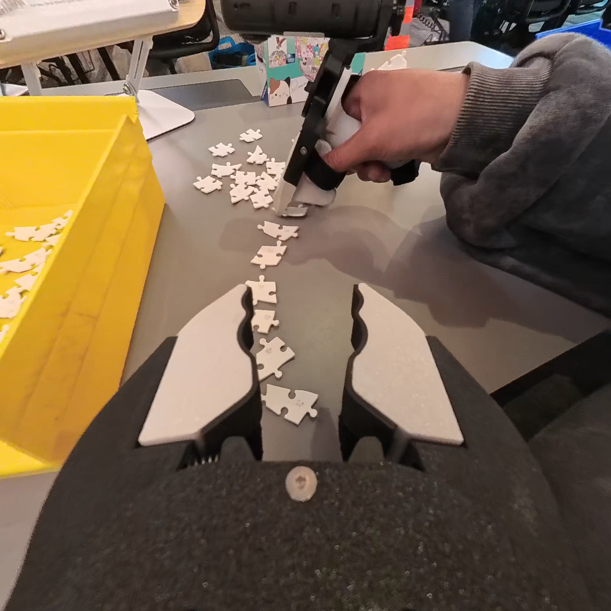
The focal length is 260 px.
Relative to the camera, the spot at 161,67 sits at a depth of 1.571 m.
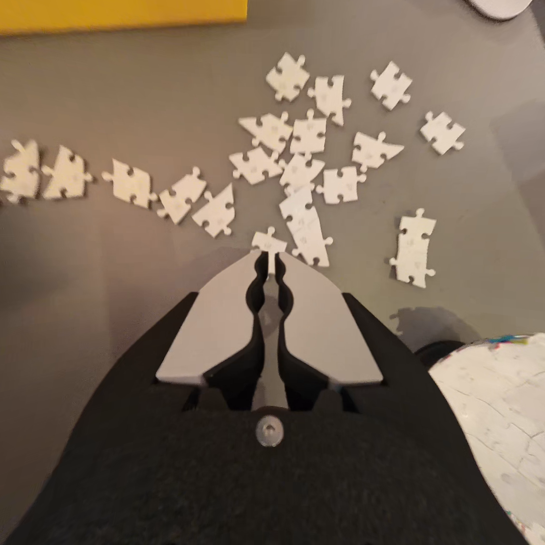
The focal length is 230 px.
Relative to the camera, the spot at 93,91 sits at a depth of 0.176 m.
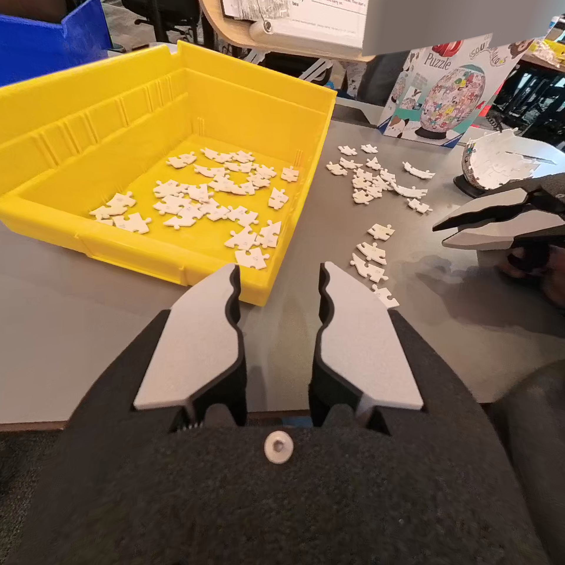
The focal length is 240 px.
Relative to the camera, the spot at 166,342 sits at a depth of 0.078 m.
